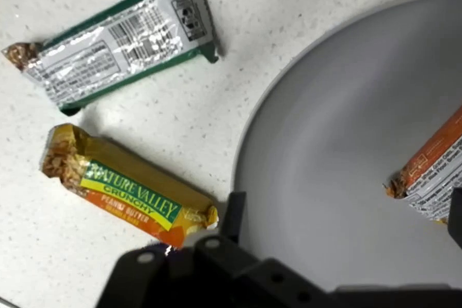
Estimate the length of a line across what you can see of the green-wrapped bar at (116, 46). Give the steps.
Physical span ≈ 12.3 cm
Endpoints: (30, 79), (210, 12)
Span in pixels = √((210 - 30)² + (79 - 12)²) = 192 px
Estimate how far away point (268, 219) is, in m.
0.273
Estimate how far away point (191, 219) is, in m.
0.258
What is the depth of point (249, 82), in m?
0.236
